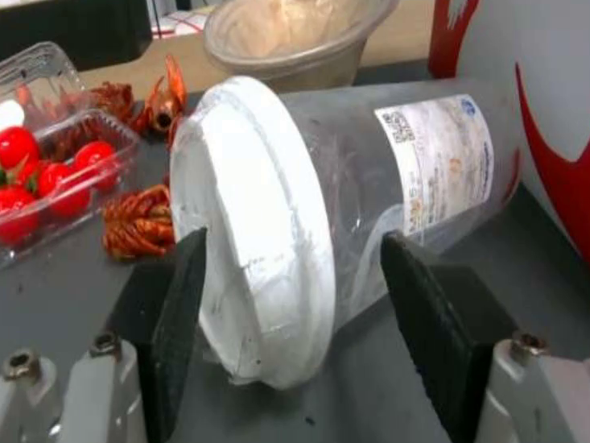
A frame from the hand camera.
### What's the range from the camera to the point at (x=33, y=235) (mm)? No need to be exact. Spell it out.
Two hundred forty-four millimetres.

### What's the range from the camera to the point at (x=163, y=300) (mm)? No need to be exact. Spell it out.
Ninety-three millimetres.

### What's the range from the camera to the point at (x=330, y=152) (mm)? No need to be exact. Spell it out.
One hundred thirty-three millimetres.

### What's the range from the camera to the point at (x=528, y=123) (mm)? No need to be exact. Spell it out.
Two hundred seventeen millimetres.

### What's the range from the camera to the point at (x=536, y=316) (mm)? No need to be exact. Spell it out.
One hundred seventy-eight millimetres.

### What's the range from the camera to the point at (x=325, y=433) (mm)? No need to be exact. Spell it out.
One hundred forty-eight millimetres.

